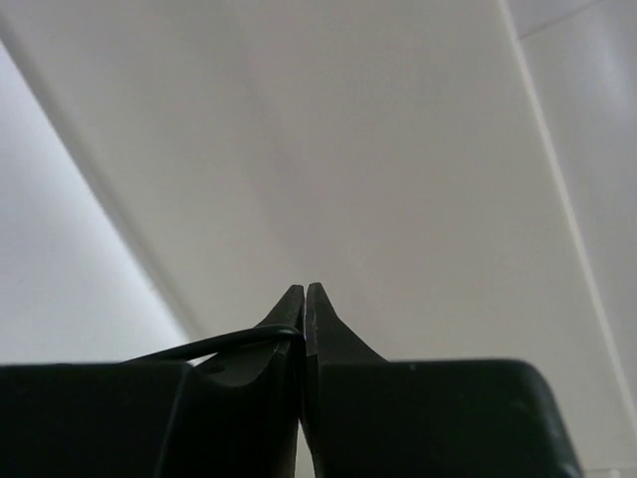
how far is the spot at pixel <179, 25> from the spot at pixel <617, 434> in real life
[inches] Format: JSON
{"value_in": 28.5}
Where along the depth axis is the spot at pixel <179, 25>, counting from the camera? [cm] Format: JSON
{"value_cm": 43.6}
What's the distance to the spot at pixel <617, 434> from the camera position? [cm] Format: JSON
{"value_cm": 49.2}
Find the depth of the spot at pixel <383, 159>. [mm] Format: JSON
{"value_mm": 435}
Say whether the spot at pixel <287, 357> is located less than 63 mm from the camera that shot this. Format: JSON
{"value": false}
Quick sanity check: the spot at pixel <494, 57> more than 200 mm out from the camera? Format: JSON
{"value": true}
